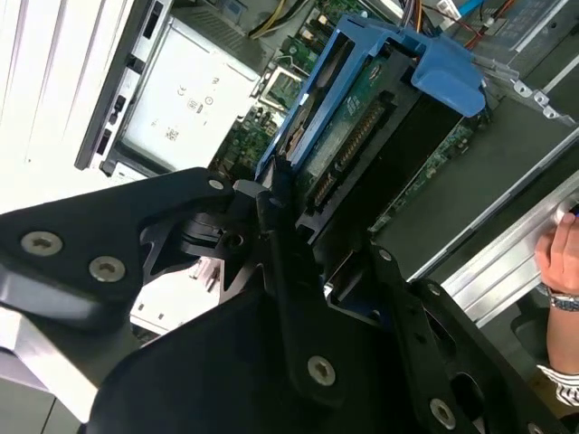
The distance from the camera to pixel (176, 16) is 27 cm.
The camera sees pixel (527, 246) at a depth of 55 cm.
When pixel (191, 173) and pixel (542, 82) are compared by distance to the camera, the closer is pixel (191, 173).
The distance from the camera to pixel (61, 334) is 6 cm.
